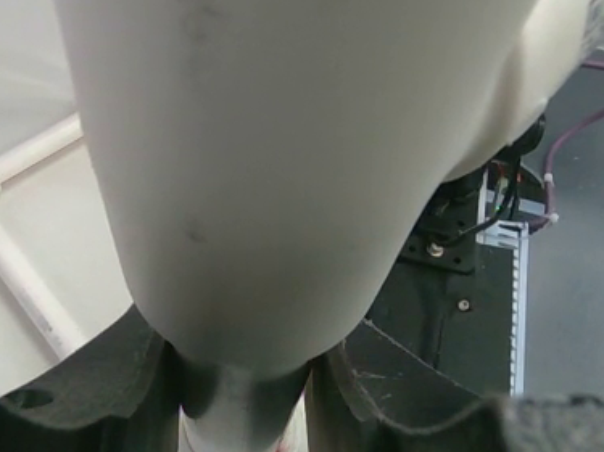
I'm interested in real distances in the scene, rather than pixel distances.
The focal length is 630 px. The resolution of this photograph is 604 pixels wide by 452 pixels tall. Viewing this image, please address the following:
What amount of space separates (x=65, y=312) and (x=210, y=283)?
459 millimetres

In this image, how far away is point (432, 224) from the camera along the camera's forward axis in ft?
1.901

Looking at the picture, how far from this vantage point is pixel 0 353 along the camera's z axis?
48.0cm

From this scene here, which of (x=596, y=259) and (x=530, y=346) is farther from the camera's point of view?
(x=596, y=259)

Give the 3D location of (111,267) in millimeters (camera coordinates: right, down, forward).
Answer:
(-163, 36, 531)

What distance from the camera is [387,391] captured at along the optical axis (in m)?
0.078

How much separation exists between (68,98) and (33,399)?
0.622 meters

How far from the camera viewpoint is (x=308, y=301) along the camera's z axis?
89 millimetres

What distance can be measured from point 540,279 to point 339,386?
1.745ft

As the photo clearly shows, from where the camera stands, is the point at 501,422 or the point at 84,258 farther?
the point at 84,258

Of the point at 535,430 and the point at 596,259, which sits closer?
the point at 535,430

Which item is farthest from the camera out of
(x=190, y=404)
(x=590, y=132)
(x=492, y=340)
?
(x=590, y=132)

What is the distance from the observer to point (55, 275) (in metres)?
0.521

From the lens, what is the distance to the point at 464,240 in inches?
22.80

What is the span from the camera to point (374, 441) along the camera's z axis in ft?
0.193

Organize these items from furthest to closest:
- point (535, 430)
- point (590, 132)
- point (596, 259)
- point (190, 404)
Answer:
point (590, 132)
point (596, 259)
point (190, 404)
point (535, 430)

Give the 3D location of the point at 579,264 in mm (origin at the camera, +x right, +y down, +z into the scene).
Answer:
(250, 34, 587)

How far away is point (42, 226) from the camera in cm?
54.5

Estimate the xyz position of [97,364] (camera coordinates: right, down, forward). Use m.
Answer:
(-0.029, 0.019, 0.087)

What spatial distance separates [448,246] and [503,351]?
3.98 inches

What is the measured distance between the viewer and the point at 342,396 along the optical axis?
0.264ft

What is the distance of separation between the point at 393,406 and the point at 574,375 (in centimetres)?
51.0
